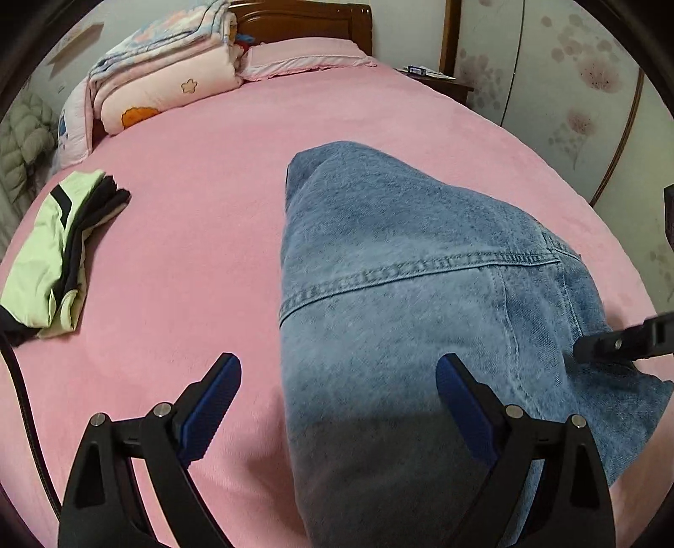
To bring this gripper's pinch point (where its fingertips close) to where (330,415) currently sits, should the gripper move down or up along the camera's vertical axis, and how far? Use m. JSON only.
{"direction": "down", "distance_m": 0.024}

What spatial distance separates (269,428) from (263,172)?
1.030 ft

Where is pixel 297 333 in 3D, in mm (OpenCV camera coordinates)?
(-20, 25, 134)

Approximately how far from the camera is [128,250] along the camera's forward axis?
9.91 inches

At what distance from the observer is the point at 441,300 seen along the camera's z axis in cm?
12.8

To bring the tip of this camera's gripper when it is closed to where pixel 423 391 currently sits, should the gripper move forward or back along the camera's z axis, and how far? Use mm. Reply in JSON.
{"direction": "back", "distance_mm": 26}

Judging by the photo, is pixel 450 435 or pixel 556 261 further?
pixel 556 261

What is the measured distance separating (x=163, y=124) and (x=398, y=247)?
2.945 ft

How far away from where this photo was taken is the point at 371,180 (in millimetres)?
173

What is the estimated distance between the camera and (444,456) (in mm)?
86

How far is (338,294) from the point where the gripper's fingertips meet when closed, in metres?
0.031

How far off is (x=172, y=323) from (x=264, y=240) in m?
0.116

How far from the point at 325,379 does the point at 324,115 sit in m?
0.532

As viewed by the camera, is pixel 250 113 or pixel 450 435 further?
pixel 250 113

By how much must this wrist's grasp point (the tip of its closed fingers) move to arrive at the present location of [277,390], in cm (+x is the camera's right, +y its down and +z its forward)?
(-3.8, 3.5, 3.1)

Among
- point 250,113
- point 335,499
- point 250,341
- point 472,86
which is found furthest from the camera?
point 472,86

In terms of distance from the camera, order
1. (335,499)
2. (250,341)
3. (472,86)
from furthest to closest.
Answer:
1. (472,86)
2. (250,341)
3. (335,499)

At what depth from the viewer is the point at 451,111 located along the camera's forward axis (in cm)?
52.0

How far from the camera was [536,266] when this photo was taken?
141mm

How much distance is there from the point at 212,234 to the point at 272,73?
1058mm

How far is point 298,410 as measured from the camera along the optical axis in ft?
0.380

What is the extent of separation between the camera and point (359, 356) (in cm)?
11.8

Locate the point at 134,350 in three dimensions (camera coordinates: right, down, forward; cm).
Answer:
(-17.7, 5.6, 17.4)

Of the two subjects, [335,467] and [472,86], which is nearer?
[335,467]

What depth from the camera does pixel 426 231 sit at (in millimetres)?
149

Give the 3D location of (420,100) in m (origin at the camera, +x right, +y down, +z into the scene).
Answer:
(0.234, -0.512, 0.562)

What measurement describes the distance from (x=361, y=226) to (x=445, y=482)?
14.4 cm
